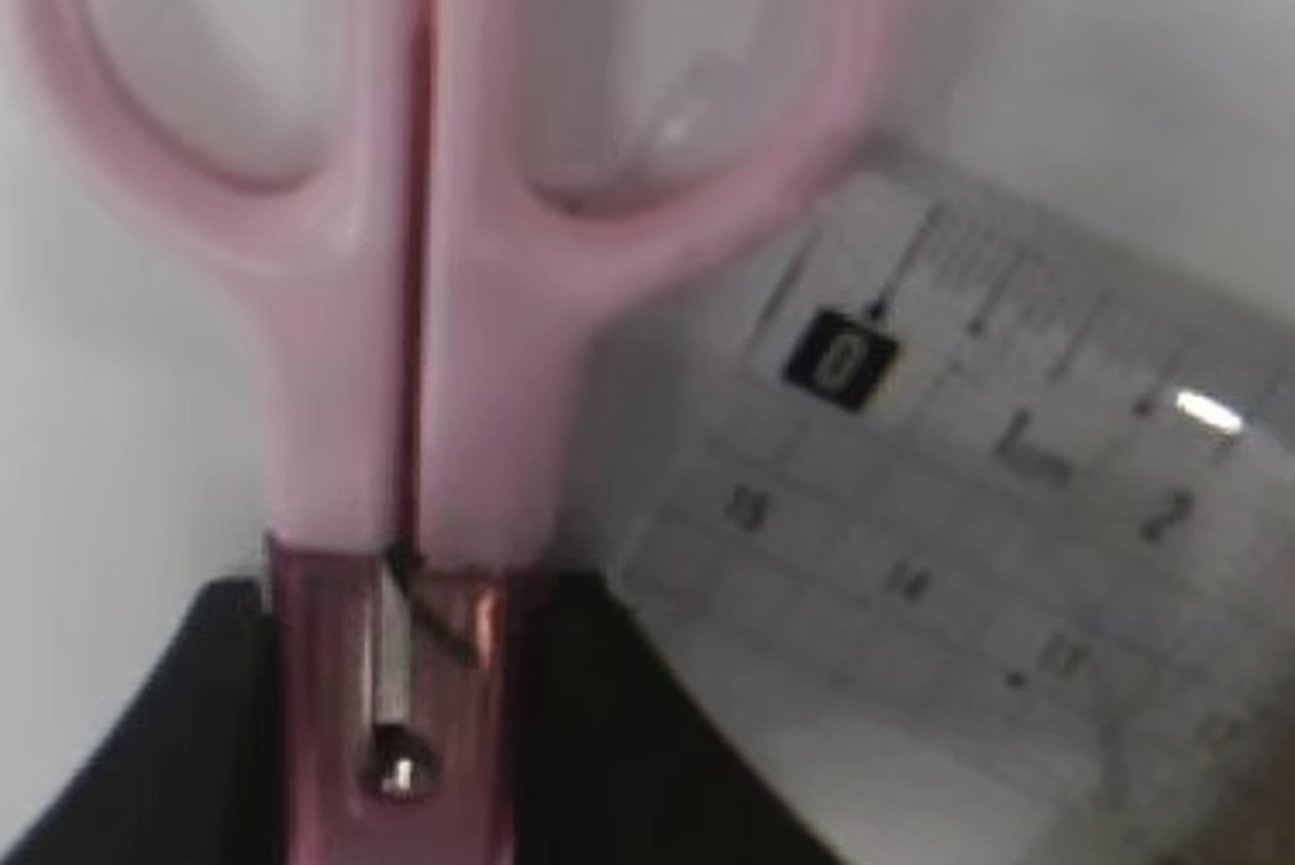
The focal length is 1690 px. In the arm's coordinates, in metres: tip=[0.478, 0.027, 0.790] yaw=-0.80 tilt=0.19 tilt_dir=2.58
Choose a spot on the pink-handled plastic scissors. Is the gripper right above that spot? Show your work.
Pink-handled plastic scissors: at (421, 167)
Spot straight below the gripper: (393, 627)
Gap right in the image ≈ 0.002 m
Gap up in the image ≈ 0.037 m
Image right, in the arm's axes = (cos(yaw), sin(yaw)) = (cos(-0.80), sin(-0.80)) = (0.697, -0.717)
Image up, in the arm's axes = (-sin(yaw), cos(yaw)) = (0.717, 0.697)
Move = gap right × image right + gap up × image up = 0.002 × (0.697, -0.717) + 0.037 × (0.717, 0.697) = (0.028, 0.024) m
New position = tip + move = (0.478, 0.027) + (0.028, 0.024) = (0.506, 0.051) m
Length of the move = √(0.028² + 0.024²) = 0.037 m
Lined up (within 0.02 m)? 0.037 ≥ 0.02, so no
